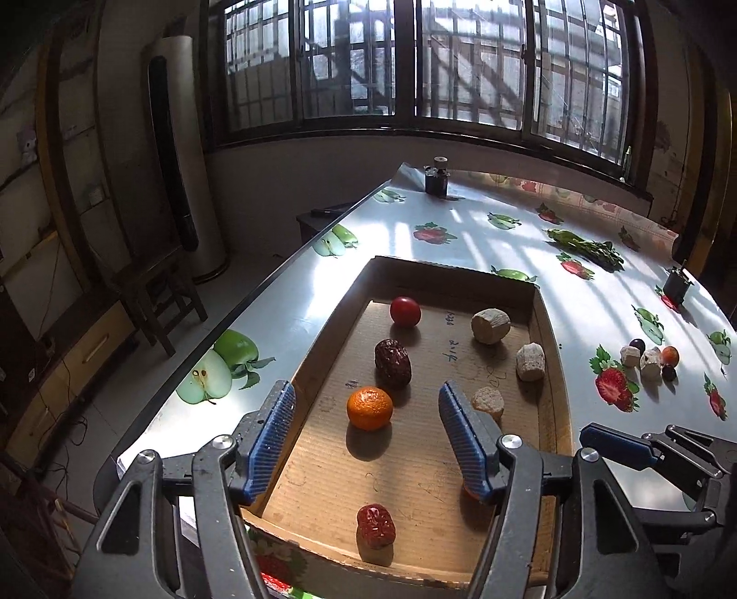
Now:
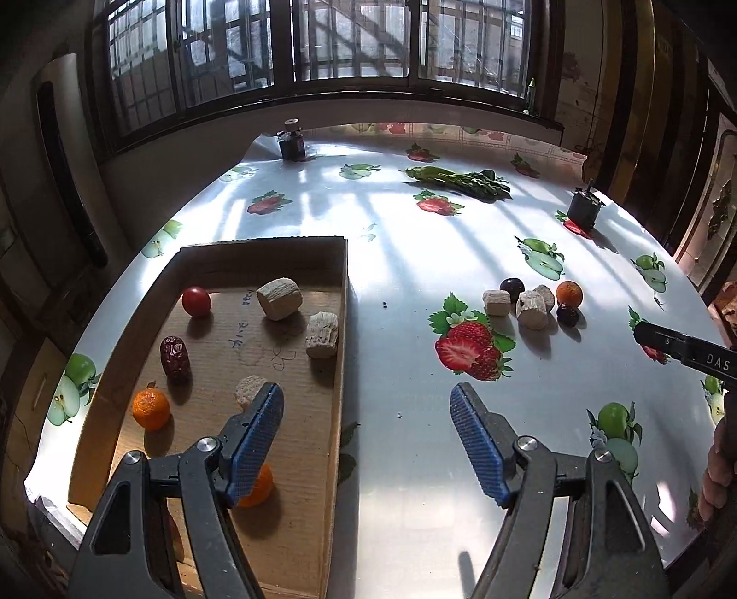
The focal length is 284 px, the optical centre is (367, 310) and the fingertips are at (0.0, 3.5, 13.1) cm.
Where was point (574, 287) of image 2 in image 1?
[674, 351]
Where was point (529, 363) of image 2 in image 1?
[647, 404]
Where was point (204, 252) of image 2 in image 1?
[407, 267]
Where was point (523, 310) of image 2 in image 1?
[647, 364]
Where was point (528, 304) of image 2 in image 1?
[651, 360]
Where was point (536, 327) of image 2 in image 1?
[651, 378]
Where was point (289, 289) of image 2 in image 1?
[505, 319]
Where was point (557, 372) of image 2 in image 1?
[663, 413]
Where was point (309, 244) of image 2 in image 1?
[508, 284]
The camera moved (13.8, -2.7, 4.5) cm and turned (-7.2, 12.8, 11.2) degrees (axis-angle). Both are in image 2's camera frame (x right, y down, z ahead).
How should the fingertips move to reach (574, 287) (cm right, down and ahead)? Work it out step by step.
Match in image 1: (674, 351)
Lens distortion: too large to triangulate
Depth by eye ≈ 24.4 cm
Right of the camera ≈ 22.2 cm
Down from the camera ≈ -2.5 cm
From the fingertips = (right, down, depth) - fingertips = (22.2, -2.5, 24.4) - (0.0, 3.5, 13.1) = (22.2, -6.0, 11.3) cm
Would closing now pinch that exact spot? no
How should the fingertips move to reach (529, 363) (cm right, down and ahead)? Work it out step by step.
Match in image 1: (647, 404)
Lens distortion: too large to triangulate
Depth by eye ≈ 21.5 cm
Right of the camera ≈ 14.0 cm
Down from the camera ≈ 4.6 cm
From the fingertips = (right, down, depth) - fingertips = (14.0, 4.6, 21.5) - (0.0, 3.5, 13.1) = (14.0, 1.1, 8.4) cm
Would closing now pinch that exact spot? no
